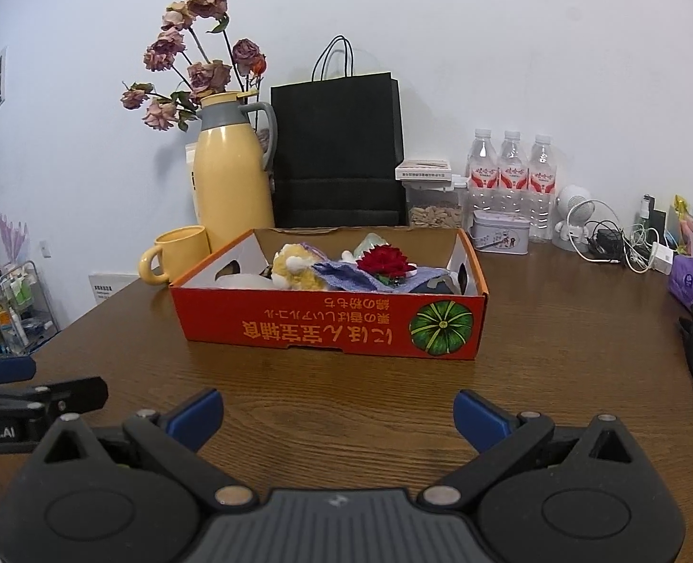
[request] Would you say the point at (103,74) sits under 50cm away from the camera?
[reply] Nope
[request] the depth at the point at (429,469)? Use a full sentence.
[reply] From where the picture was taken, the point at (429,469) is about 21.5cm away.
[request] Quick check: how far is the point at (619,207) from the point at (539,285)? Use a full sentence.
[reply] The point at (619,207) and the point at (539,285) sit about 38.9cm from each other.
